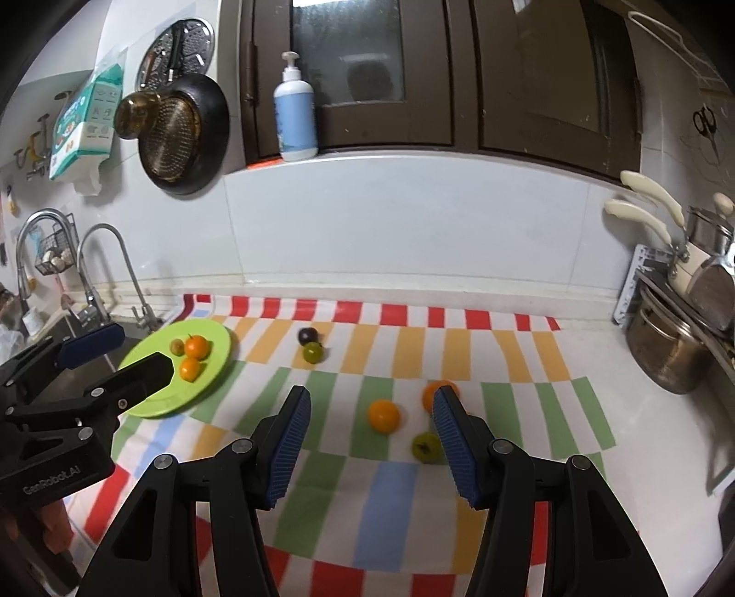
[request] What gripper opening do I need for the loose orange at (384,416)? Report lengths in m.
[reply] About 0.032 meters.
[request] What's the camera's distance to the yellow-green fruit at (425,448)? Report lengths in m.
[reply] About 0.238 meters.
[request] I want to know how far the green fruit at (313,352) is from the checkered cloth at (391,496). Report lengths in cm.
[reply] About 20.7 centimeters.
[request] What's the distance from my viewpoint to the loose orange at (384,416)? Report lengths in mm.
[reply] About 268 millimeters.
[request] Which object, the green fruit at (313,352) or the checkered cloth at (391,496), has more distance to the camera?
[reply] The green fruit.
